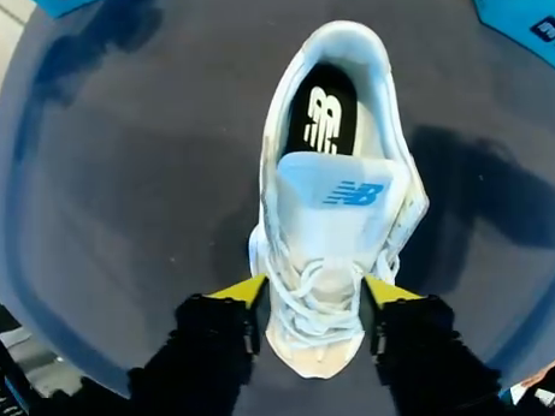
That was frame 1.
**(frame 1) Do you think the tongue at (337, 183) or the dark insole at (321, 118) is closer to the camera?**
the tongue

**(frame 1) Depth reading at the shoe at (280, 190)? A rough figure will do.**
13 centimetres

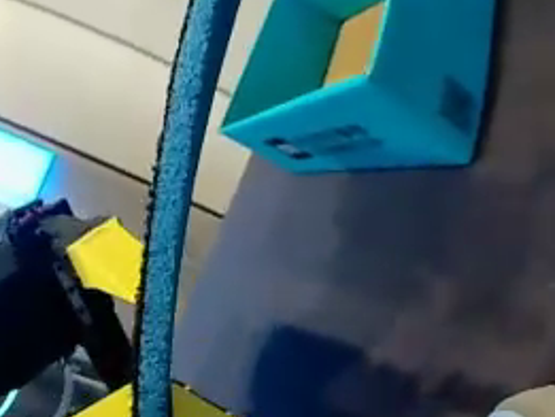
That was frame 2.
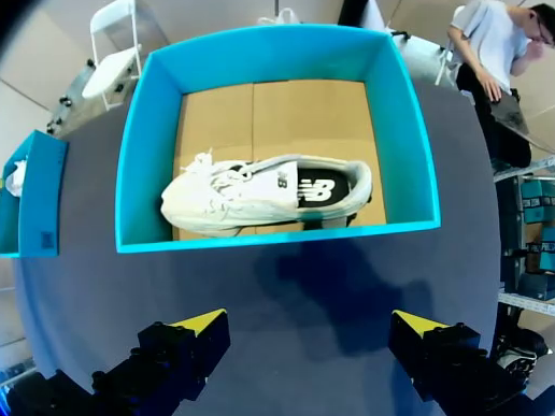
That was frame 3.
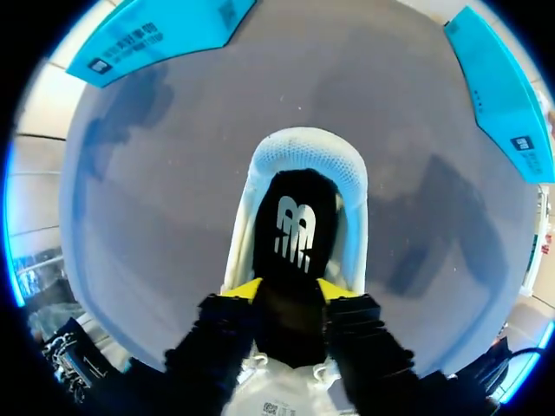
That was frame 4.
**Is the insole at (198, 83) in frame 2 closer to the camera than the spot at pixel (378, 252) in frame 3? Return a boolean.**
true

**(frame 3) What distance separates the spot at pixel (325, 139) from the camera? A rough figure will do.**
36 centimetres

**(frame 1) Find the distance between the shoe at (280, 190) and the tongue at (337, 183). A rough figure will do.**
3 centimetres

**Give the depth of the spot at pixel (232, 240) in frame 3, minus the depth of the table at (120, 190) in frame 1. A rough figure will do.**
-4 centimetres

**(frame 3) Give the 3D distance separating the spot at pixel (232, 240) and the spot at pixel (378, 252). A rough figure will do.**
25 centimetres

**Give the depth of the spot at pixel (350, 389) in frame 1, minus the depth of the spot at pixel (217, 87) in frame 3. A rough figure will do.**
-13 centimetres

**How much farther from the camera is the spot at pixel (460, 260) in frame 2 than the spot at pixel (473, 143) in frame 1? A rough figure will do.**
15 centimetres

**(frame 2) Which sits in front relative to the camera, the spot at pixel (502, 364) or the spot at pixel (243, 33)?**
the spot at pixel (502, 364)

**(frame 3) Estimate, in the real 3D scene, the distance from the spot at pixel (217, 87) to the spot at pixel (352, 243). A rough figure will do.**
38 centimetres

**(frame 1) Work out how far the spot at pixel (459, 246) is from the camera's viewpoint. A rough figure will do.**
23 centimetres

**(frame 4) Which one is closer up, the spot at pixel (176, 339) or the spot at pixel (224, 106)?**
the spot at pixel (224, 106)

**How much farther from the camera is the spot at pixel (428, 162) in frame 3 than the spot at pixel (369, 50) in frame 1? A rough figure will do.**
9 centimetres

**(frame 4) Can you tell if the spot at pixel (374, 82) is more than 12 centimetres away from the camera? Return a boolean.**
true

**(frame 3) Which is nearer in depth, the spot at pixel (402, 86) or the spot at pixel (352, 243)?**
the spot at pixel (402, 86)

